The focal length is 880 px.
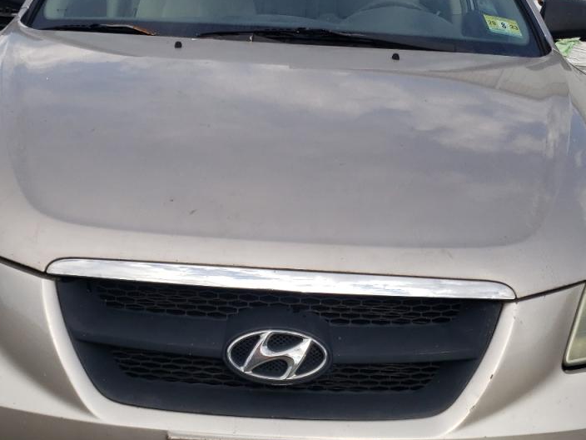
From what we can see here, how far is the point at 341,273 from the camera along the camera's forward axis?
1.34 meters

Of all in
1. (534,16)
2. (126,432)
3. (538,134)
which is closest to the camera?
(126,432)

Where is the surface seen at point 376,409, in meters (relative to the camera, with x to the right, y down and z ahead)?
(0.13, 0.29, 1.34)

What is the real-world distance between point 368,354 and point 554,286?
1.04 ft

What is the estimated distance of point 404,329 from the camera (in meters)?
1.39

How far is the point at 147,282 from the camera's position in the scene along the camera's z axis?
52.5 inches

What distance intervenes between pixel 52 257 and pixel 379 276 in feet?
1.66

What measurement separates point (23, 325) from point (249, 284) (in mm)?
358

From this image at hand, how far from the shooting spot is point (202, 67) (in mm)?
2037

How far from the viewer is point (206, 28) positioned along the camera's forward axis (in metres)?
2.33

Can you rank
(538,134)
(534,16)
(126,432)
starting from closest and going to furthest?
(126,432), (538,134), (534,16)

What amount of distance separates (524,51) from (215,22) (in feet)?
2.78

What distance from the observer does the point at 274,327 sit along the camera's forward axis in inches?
52.7

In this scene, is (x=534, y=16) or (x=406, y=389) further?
(x=534, y=16)

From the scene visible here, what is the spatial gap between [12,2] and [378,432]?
6.95 feet

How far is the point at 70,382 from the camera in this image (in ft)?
4.38

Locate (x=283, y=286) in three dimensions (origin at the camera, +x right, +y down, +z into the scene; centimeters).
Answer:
(-1, 10, 133)

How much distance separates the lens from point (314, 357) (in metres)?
1.34

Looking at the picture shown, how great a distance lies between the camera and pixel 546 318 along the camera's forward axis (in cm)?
138

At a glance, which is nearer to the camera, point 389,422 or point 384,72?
point 389,422

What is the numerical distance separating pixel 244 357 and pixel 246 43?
3.73ft

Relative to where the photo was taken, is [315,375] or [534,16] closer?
[315,375]

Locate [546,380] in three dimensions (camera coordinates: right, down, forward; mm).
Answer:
(397, 251, 1374)
